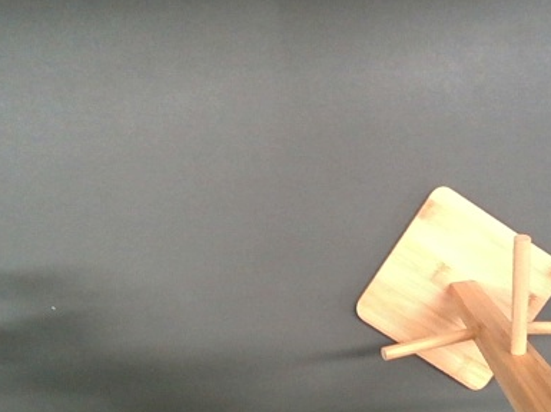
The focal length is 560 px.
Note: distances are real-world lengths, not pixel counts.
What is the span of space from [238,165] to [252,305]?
147mm

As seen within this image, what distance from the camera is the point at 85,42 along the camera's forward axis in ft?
1.948

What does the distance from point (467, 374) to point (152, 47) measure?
0.464 metres

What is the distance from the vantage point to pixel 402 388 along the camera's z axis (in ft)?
1.859

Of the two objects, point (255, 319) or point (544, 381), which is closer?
point (544, 381)

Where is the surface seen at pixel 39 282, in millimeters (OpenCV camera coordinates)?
(-253, 84, 620)

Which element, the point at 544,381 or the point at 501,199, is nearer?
the point at 544,381

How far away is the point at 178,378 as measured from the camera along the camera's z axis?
60.3 centimetres

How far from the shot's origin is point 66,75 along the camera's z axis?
59.9 centimetres

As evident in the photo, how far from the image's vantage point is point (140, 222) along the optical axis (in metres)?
0.598

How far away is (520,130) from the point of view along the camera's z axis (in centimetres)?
53.3

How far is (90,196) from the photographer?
60.4 centimetres

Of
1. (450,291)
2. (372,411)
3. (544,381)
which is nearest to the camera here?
(544,381)

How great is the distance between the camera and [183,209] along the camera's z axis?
59.0cm

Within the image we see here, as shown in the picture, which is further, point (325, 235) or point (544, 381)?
point (325, 235)

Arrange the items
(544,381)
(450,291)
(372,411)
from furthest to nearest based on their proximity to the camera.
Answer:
(372,411) > (450,291) > (544,381)

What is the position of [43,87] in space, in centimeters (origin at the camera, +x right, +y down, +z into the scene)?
(-23.7, -12.1, 60.4)

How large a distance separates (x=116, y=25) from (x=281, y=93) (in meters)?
0.181

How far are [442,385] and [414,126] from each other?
272mm

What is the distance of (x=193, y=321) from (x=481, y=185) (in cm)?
33.2

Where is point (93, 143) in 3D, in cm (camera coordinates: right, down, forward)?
(-18.6, -6.3, 60.0)

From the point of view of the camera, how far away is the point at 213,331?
0.594 m

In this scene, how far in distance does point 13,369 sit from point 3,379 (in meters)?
0.017
